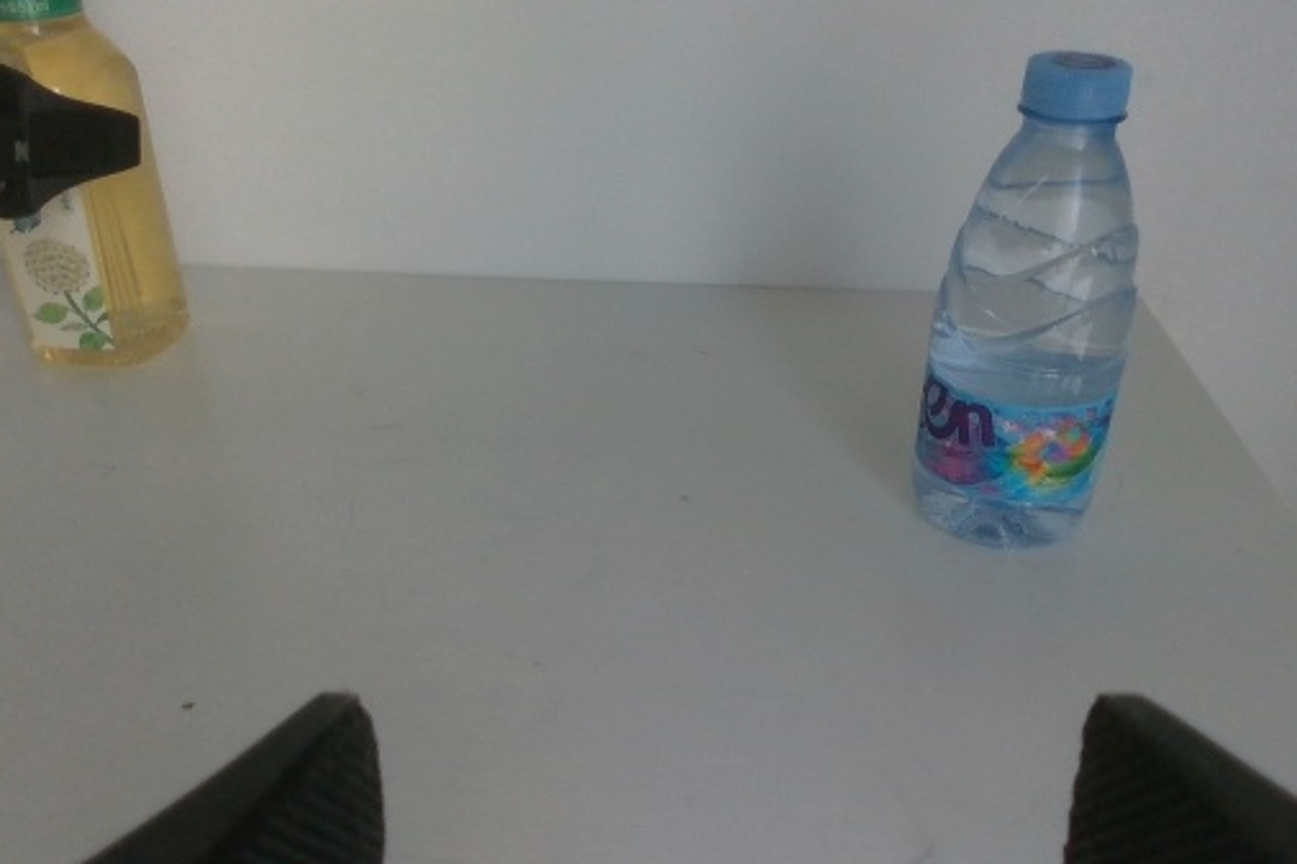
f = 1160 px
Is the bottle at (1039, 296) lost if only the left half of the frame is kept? yes
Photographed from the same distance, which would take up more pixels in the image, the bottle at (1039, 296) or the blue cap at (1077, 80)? the bottle
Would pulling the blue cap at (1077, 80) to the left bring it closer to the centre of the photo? yes
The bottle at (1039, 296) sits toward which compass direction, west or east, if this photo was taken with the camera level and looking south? west
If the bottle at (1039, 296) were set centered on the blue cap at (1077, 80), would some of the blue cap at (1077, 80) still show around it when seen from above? no
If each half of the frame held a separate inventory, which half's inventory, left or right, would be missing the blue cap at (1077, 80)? left
